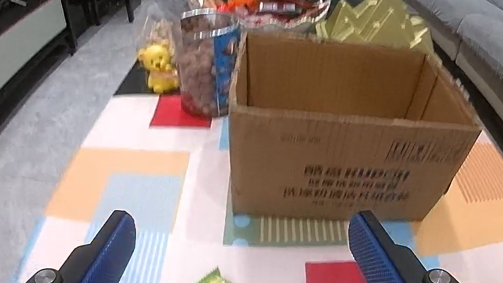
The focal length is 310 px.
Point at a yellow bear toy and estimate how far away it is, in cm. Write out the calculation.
Position in the image: (157, 59)
Edge pixels: (149, 44), (167, 91)
Size in the image = sqrt((167 - 149)**2 + (91 - 44)**2) = 50 px
Physical size ~ 8.6 cm
Distance from the camera = focal length * physical size / size in the image = 310 * 8.6 / 50 = 53.3 cm
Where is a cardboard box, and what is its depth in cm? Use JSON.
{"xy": [336, 130], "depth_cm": 23.6}
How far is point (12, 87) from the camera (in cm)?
110.2
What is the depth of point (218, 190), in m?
0.367
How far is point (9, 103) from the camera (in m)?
1.184
